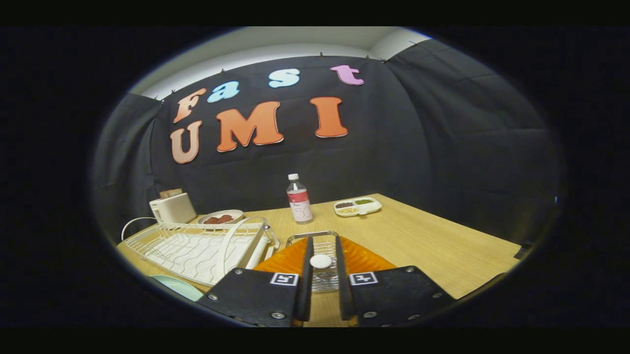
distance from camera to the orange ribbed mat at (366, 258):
9.8 centimeters
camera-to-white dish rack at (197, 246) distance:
31.5 centimeters
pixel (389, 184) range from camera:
75.0 centimeters
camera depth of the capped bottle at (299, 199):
46.2 centimeters
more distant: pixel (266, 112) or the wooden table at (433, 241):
pixel (266, 112)
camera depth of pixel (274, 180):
70.8 centimeters
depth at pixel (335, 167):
72.6 centimeters
